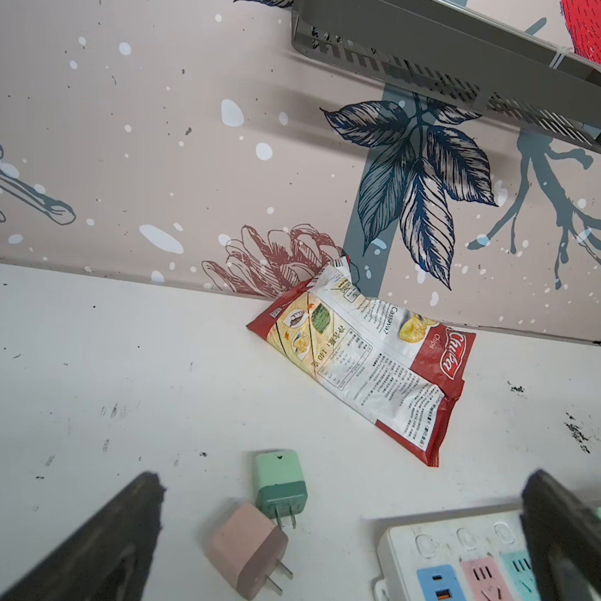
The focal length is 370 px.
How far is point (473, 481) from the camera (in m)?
0.407
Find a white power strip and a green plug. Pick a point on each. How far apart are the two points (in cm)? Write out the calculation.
White power strip: pixel (457, 563), depth ≈ 30.0 cm
Green plug: pixel (282, 492), depth ≈ 31.1 cm
Offset in the image plane ≈ 15.2 cm
Depth offset = 31.1 - 30.0 = 1.1 cm
Total distance = √(offset in the image plane² + depth offset²) = √(15.2² + 1.1²) = 15.2 cm
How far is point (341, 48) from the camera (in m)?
0.359
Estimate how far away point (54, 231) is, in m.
0.523
